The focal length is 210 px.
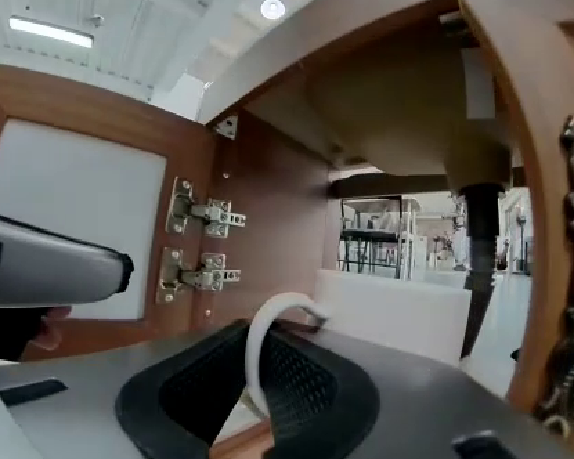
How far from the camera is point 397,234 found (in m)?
1.343

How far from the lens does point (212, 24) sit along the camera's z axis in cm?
138.4

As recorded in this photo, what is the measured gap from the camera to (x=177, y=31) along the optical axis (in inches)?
61.73

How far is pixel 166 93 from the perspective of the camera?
96.39 inches

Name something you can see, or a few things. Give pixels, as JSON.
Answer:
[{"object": "white handle", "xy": [255, 344]}, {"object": "drain pipe", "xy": [482, 249]}]

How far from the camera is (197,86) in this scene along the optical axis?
3181mm

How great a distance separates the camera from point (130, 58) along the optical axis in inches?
71.29

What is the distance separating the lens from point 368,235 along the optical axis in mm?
1417

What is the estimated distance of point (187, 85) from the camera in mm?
2967
